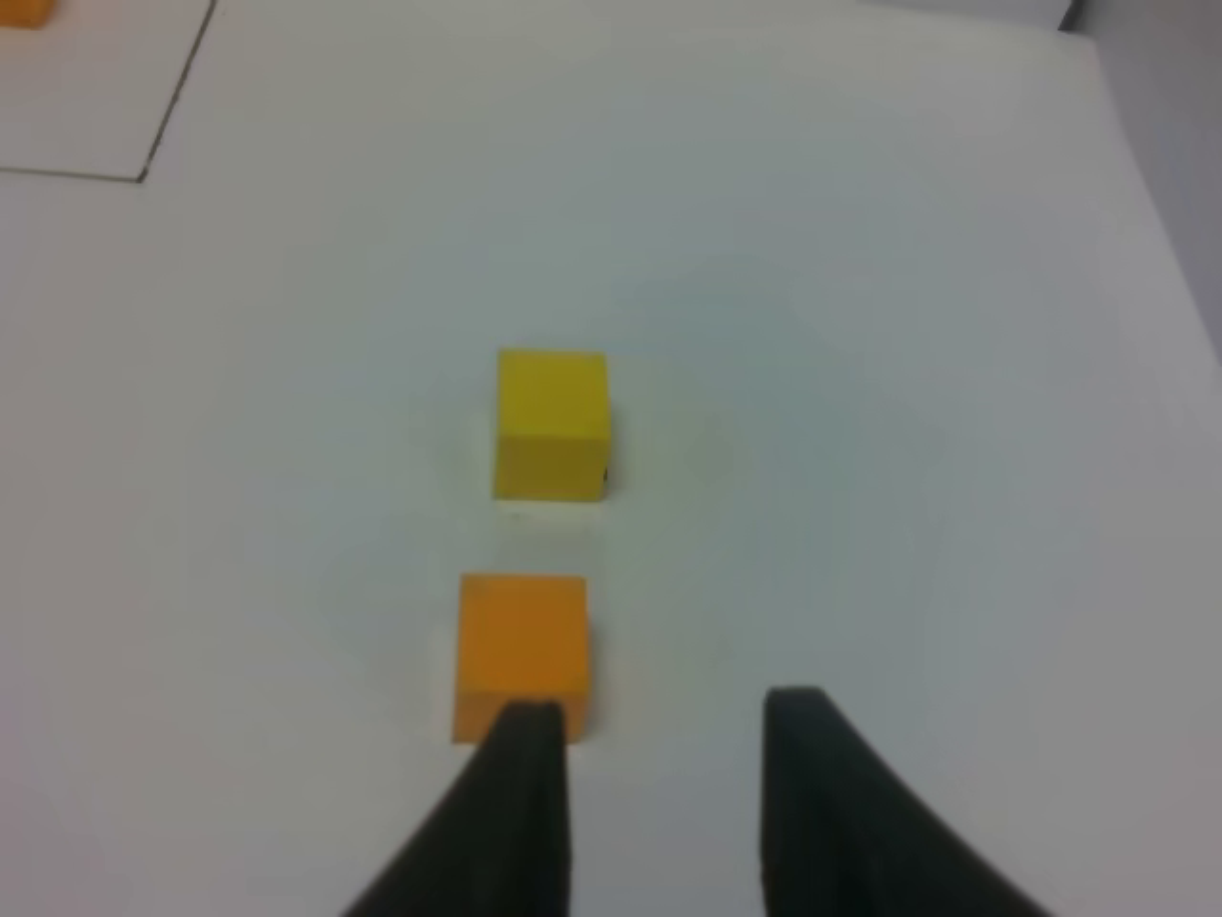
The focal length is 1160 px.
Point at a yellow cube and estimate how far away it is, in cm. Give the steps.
Pixel: (550, 419)
Edge pixels: (550, 499), (555, 350)
Apparent span = √((555 − 550)² + (499 − 350)²) = 149 px
Actual span ≈ 5.5 cm
Distance from the camera = focal length × actual span ÷ apparent span = 1160 × 5.5 ÷ 149 = 42.8 cm
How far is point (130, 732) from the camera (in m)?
0.35
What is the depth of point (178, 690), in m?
0.36
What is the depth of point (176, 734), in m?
0.35
